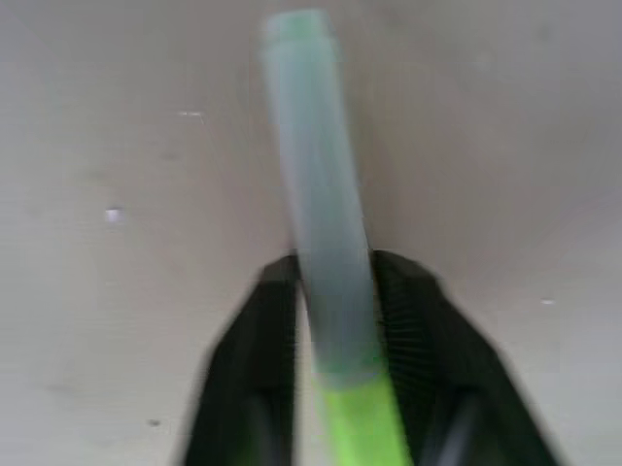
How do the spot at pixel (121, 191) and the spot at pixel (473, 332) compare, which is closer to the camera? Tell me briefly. The spot at pixel (473, 332) is the nearer one.
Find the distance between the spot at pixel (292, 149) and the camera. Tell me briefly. Its depth is about 8.3 cm.
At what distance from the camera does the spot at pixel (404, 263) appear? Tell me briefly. I'd estimate 8.3 cm.
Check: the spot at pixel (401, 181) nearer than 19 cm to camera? Yep
